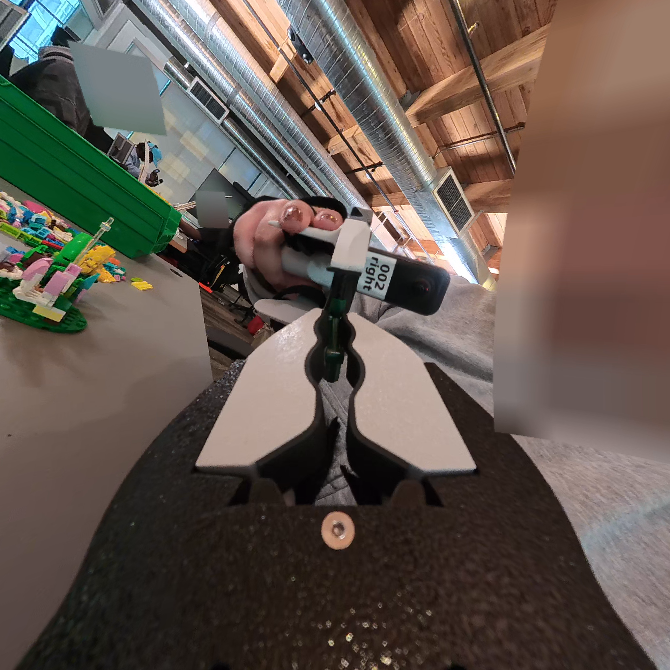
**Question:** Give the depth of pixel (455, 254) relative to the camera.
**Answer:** 150 inches

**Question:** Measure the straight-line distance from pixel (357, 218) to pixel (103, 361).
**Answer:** 9 inches

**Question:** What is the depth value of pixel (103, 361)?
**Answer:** 9 inches

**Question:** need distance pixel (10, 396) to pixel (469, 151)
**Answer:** 165 inches

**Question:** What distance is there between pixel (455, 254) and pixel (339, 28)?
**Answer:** 104 inches

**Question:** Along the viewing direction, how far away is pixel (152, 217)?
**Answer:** 21 inches

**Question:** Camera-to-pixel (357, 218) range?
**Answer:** 7 inches

